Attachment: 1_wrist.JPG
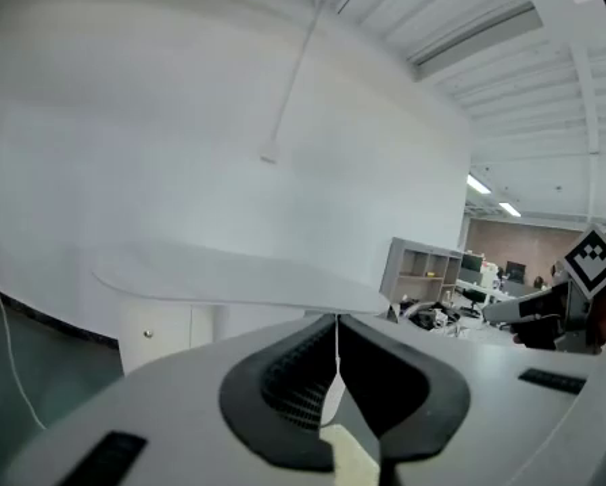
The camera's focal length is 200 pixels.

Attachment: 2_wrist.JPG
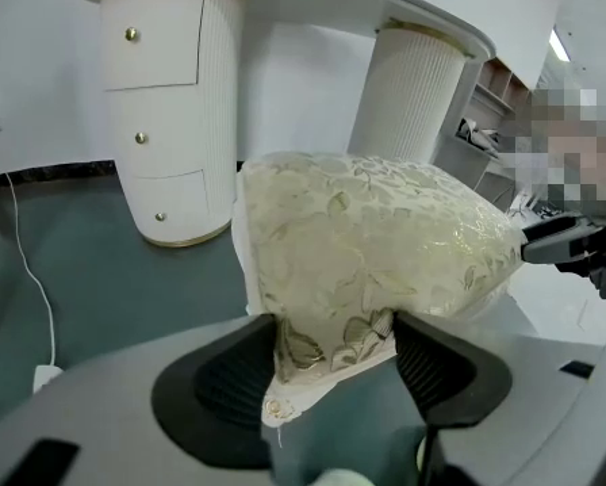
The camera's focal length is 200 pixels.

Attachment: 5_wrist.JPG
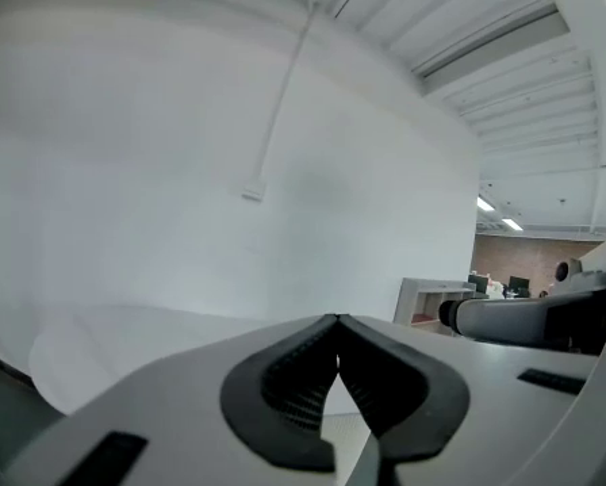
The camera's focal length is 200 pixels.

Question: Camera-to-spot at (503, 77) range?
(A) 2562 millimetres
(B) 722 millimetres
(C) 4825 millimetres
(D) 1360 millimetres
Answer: (B) 722 millimetres

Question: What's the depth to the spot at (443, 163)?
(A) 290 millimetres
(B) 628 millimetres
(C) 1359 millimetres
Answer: (C) 1359 millimetres

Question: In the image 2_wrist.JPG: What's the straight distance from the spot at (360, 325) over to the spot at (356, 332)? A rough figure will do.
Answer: 4 millimetres.

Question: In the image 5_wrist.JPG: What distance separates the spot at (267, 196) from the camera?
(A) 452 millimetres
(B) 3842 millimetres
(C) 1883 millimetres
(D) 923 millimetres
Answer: (D) 923 millimetres

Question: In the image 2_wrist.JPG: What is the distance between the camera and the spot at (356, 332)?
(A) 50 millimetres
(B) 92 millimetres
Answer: (B) 92 millimetres

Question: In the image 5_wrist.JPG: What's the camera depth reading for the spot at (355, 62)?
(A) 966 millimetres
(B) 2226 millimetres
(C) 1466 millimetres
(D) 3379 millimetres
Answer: (A) 966 millimetres

